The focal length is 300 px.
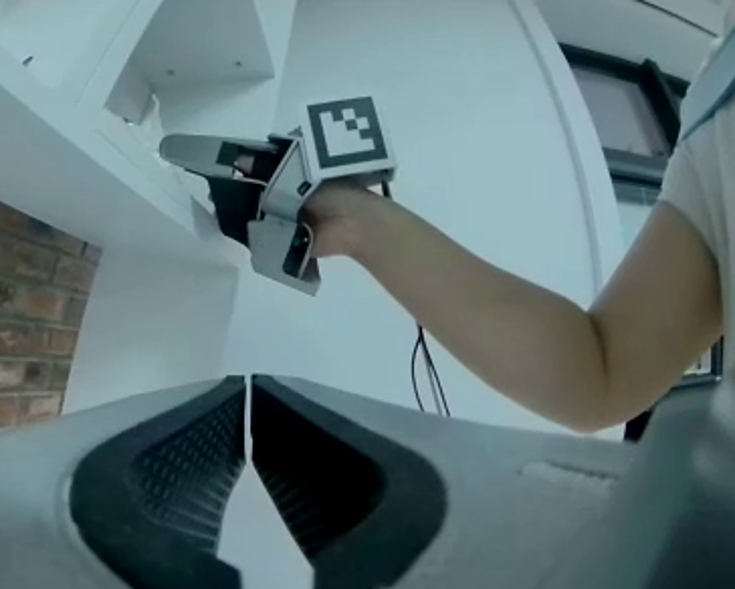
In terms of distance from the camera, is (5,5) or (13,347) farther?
(13,347)

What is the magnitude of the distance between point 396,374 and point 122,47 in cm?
64.8

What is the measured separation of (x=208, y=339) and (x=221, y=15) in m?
0.443

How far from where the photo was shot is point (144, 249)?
1.032ft

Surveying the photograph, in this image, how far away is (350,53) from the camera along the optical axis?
0.812 meters

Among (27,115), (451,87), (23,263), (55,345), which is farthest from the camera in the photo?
(451,87)

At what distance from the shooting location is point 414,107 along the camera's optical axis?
2.566 ft

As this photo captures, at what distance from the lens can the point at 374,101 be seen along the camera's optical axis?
20.5 centimetres

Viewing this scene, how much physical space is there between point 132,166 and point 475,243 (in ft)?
2.326

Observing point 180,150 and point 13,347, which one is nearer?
point 180,150

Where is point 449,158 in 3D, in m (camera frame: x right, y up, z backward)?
(0.224, 0.332, -0.760)

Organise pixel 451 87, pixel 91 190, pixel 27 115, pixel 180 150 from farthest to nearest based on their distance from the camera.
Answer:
pixel 451 87, pixel 180 150, pixel 91 190, pixel 27 115

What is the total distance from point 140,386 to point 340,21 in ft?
4.067

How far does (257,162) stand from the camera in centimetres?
20.7

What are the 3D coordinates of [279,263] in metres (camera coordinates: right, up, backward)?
(-0.067, 0.023, -0.231)

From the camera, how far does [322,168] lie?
0.201 m

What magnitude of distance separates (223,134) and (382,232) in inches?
12.41

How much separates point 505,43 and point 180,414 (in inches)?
50.84

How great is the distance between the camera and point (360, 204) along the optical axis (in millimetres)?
230

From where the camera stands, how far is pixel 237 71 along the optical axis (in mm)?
369

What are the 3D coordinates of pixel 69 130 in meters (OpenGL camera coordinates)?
(-0.133, 0.073, -0.081)

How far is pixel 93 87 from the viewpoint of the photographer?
87mm
